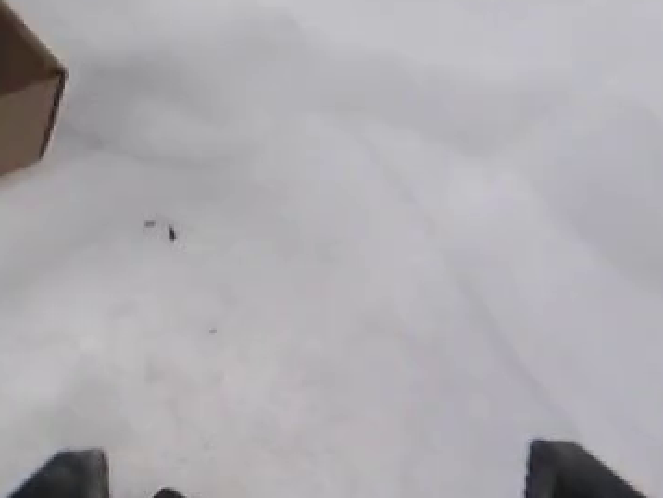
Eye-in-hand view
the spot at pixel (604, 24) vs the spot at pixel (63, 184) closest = spot at pixel (63, 184)
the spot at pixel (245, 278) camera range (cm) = 34.6
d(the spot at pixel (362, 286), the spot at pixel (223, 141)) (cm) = 8.2
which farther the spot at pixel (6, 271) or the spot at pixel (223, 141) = spot at pixel (223, 141)
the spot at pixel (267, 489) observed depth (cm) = 30.3
